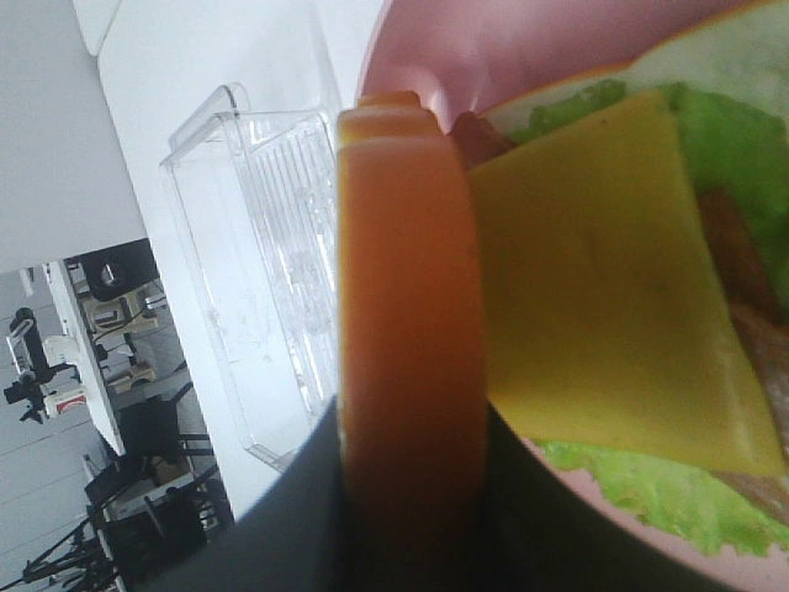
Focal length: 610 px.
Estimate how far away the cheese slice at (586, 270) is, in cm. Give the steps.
Physical size ≈ 7.8 cm
Edges: (543, 138), (645, 451)
Apparent size = √((645 − 543)² + (451 − 138)²) = 329 px
Depth = focal length × physical size ÷ apparent size = 610 × 7.8 ÷ 329 = 14.5 cm
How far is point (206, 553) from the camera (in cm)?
6.9
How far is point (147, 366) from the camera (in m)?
3.769
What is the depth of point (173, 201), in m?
0.375
